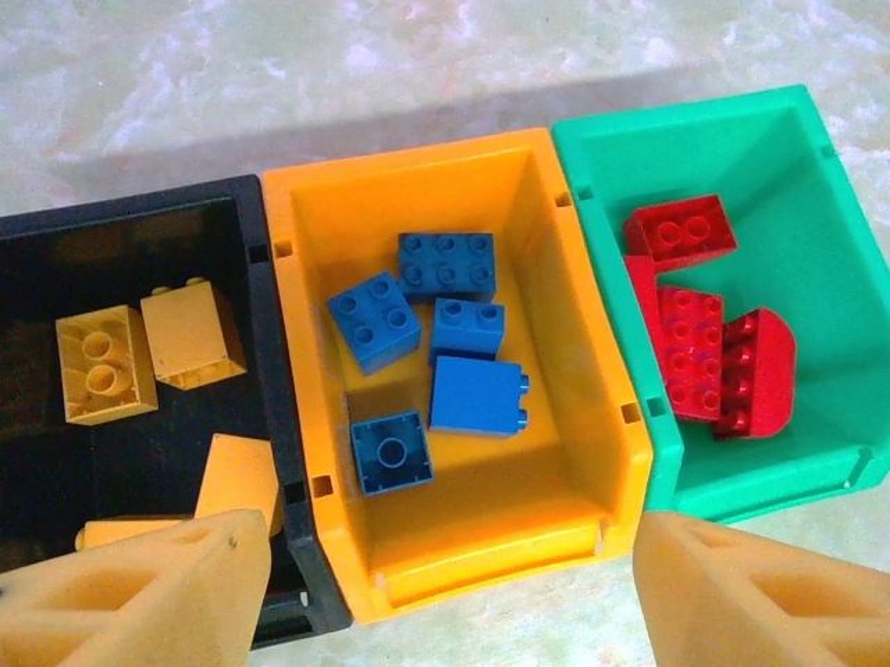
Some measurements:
- Which side of the black bin at (278, 403) would you tap to send it away from the middle of the picture, right or left?
(A) right
(B) left
- A
- If the black bin at (278, 403) were knocked straight sideways toward the closer of the photo's left and right edges, which edge would it head for, right or left?
(A) left
(B) right
- A
